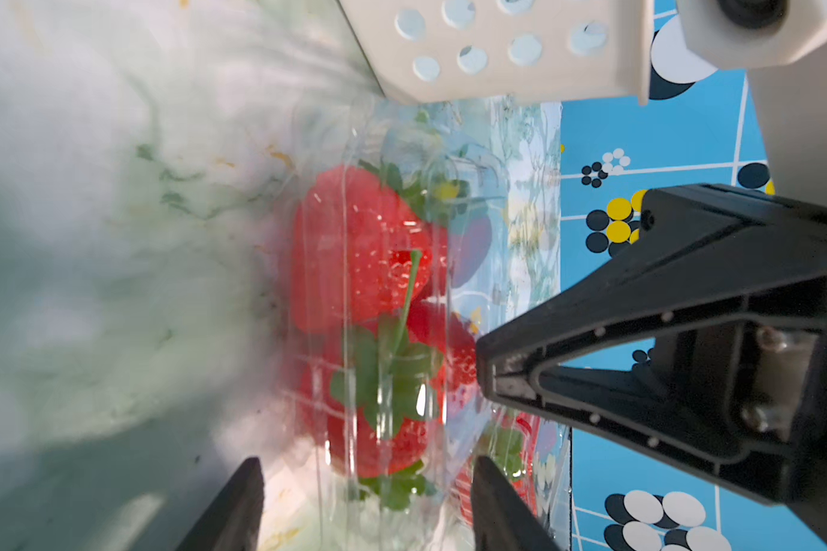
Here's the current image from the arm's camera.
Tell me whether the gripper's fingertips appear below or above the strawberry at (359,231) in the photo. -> Below.
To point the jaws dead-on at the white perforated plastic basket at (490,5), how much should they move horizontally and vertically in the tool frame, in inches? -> Right 1.4 in, up 3.7 in.
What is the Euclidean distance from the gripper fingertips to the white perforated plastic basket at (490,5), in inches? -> 4.8 in.
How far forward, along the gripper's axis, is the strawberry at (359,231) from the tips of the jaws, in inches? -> 1.2 in.
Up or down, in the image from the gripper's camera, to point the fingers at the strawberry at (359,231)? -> Up.
